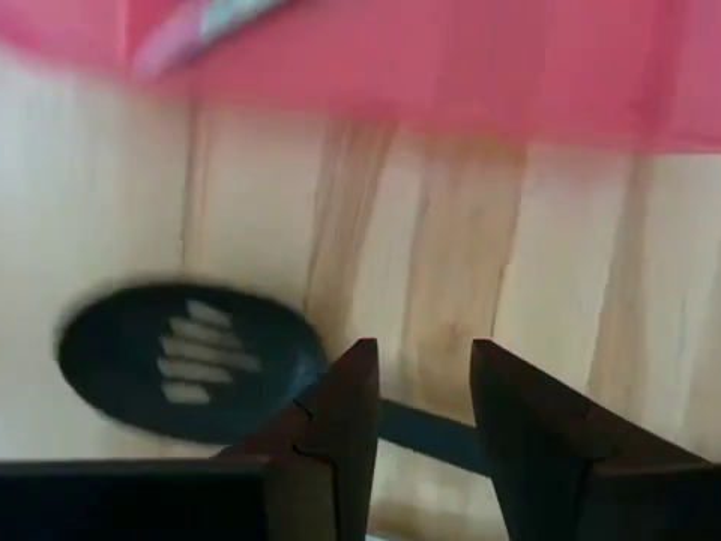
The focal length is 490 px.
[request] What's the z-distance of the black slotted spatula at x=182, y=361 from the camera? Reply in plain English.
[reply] About 210 millimetres from the camera.
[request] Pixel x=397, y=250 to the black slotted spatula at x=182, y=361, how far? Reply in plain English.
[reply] Estimated: 103 millimetres.
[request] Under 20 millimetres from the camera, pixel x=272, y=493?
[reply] no
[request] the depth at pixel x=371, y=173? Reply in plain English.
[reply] It's 204 millimetres away.
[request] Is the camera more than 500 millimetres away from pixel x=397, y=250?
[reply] no
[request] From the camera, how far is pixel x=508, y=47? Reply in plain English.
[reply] Roughly 195 millimetres.
